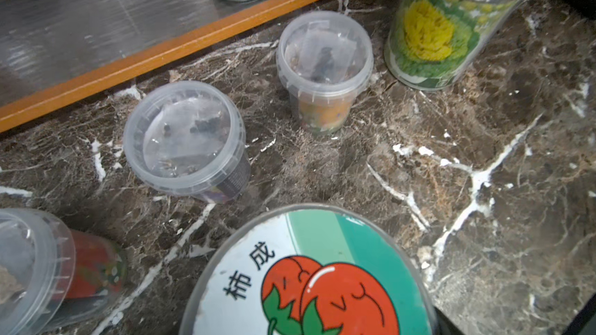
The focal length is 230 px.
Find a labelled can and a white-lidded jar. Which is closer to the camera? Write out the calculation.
Labelled can: pixel (309, 309), depth ≈ 7.0 cm
White-lidded jar: pixel (184, 135), depth ≈ 14.5 cm
Depths: 7.0 < 14.5
Closer: labelled can
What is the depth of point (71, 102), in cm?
20.3
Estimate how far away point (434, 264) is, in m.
0.18
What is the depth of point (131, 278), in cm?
17.4
